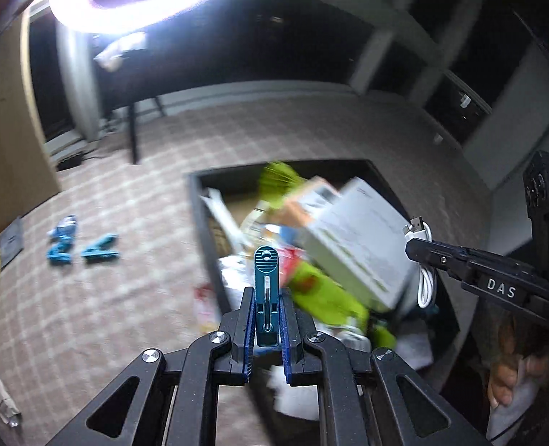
**Question:** Say the depth of pixel (134, 273). Answer in metres. No need to be exact. Digits only.
**Answer:** 0.22

**Question:** Using depth, how far is the teal clothespin at (266, 276) from pixel (144, 243), in metres? No need to be exact. Digits only.
**Answer:** 0.20

**Question:** Tell me how much more distant the dark box at (199, 222) is than the teal clothespin at (266, 276). Answer in metres. No need to be exact. Digits only.
**Answer:** 0.12

**Question:** Is pixel (224, 247) less than 0.1 m out from the lens? Answer yes or no.
**Answer:** No.

**Question:** nearer the camera? pixel (199, 59) or pixel (144, 243)
**Answer:** pixel (144, 243)

